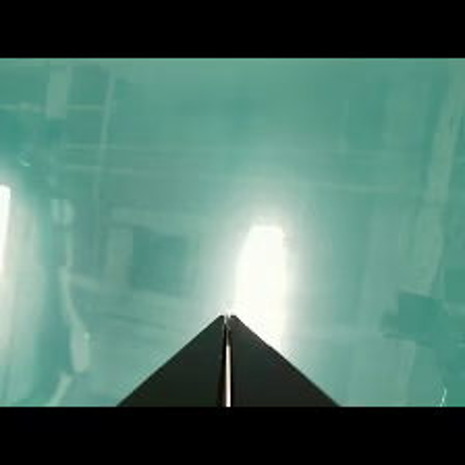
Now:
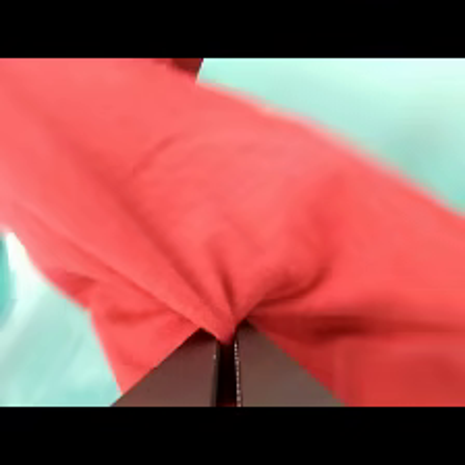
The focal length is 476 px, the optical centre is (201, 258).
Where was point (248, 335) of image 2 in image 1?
on the gripper
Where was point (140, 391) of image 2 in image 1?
on the gripper
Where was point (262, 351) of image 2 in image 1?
on the gripper
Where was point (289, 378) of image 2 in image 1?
on the gripper
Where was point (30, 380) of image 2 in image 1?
out of view
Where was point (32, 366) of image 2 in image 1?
out of view
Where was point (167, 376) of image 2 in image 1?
on the gripper
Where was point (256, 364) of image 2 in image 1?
on the gripper
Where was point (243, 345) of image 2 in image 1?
on the gripper
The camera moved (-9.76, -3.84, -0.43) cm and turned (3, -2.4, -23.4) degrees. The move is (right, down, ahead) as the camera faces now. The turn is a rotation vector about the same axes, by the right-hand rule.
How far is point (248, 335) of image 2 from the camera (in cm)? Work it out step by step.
In image 1: it moves with the camera, so can't triangulate
Depth ≈ 14.9 cm
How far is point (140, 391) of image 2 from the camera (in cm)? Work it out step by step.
In image 1: it moves with the camera, so can't triangulate
Depth ≈ 11.0 cm
